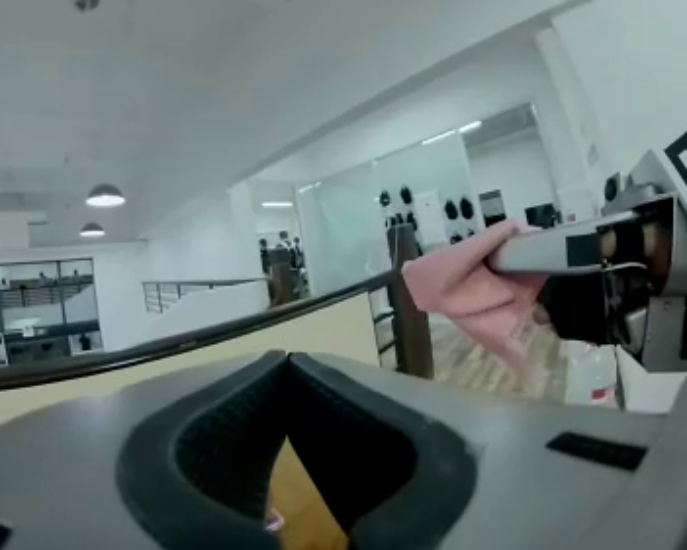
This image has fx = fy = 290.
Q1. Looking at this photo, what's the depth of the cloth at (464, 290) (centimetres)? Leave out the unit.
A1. 21.1

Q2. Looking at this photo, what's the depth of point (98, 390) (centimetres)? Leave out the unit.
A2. 61.5

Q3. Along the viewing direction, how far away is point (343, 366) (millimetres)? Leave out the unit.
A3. 106

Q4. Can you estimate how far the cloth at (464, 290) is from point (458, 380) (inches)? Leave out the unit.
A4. 104.5

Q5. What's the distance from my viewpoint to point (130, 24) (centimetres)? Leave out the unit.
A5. 165.3

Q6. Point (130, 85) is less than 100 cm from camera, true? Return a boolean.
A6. False

